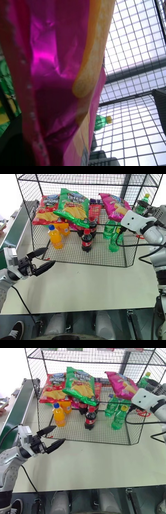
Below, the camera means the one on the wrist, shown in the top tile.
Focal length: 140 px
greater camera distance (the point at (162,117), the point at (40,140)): The point at (162,117)
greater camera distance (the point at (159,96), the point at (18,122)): The point at (159,96)
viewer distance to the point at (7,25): 5 cm
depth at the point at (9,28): 5 cm
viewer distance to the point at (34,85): 6 cm
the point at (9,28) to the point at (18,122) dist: 4 cm
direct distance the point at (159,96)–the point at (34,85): 8 cm
